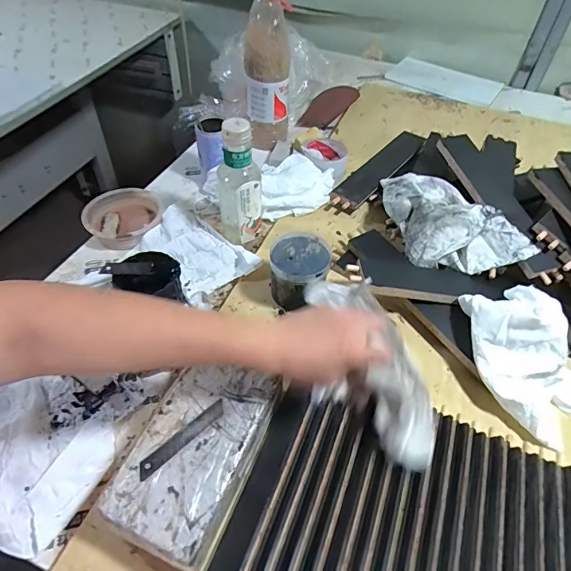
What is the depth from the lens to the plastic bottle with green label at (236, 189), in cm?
63.7
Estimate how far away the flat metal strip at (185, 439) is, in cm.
40.9
